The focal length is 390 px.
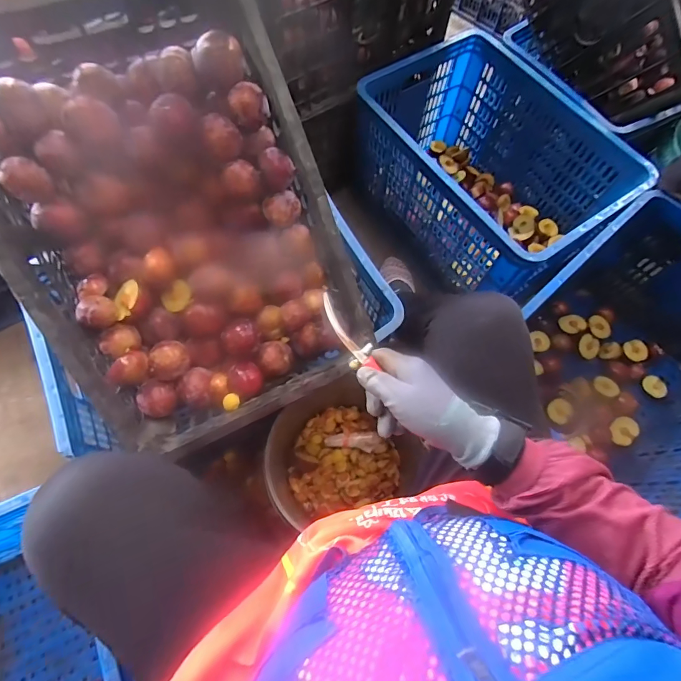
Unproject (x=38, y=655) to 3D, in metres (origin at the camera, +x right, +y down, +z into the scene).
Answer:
(-0.527, 0.551, 0.680)

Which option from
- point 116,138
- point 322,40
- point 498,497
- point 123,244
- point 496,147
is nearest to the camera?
point 498,497

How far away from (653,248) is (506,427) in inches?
29.12

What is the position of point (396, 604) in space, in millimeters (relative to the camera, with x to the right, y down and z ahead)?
(35, 165, 242)

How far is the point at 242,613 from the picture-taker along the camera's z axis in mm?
367

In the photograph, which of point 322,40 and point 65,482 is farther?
point 322,40

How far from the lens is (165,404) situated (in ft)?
1.774

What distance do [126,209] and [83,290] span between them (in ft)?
0.396

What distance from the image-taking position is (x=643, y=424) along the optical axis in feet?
2.723

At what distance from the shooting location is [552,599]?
225 mm

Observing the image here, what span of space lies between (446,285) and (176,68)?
692 mm

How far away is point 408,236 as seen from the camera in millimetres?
986

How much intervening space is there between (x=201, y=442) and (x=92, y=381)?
14.4cm

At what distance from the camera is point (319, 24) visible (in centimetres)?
68.5

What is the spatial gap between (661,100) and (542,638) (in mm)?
990

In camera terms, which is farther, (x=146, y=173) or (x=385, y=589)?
(x=146, y=173)

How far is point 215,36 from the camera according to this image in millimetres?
455

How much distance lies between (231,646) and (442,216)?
2.546 feet

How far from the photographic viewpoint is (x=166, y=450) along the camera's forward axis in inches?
18.98

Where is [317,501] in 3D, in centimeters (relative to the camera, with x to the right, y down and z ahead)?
(-4.6, 32.1, 77.3)

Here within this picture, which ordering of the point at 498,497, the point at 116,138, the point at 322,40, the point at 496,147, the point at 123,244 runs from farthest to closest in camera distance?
the point at 496,147, the point at 322,40, the point at 123,244, the point at 116,138, the point at 498,497

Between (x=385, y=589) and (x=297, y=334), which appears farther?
(x=297, y=334)

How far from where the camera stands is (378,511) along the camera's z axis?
1.322ft
